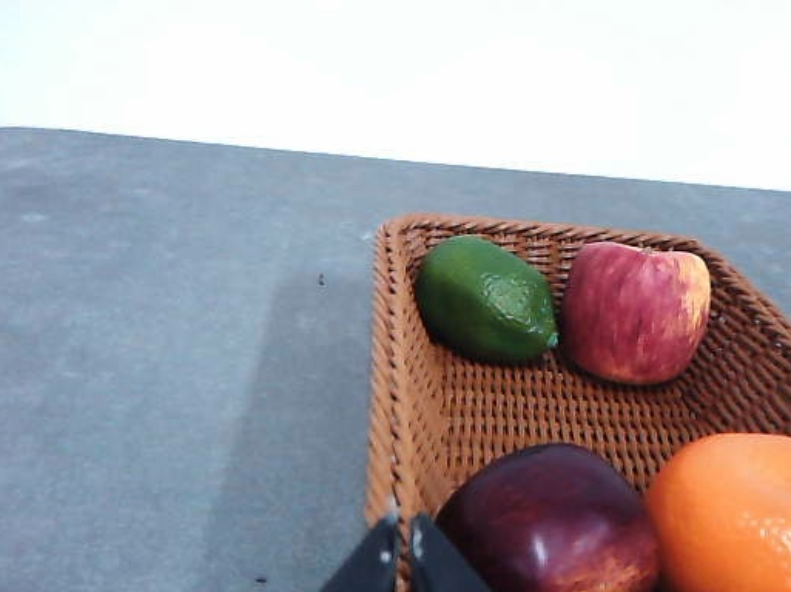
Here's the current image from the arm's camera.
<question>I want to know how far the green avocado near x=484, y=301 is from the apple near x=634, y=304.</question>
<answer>7.1 cm.</answer>
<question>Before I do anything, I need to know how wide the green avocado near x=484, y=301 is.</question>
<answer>8.0 cm.</answer>
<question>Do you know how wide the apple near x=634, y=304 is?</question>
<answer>6.8 cm.</answer>
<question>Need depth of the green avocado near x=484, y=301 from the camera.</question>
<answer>34.8 cm.</answer>
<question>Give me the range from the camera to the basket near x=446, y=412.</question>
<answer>33.4 cm.</answer>
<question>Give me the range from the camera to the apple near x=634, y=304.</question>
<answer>33.0 cm.</answer>
